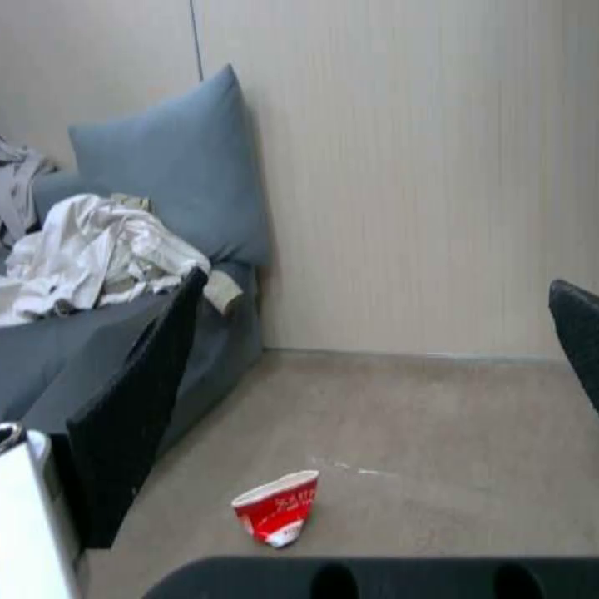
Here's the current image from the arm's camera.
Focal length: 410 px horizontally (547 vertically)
The longest side of the crushed red-and-white cup @ [273, 510] is approximately 13.1 cm.
The camera is separated from the crushed red-and-white cup @ [273, 510] by 73.5 cm.
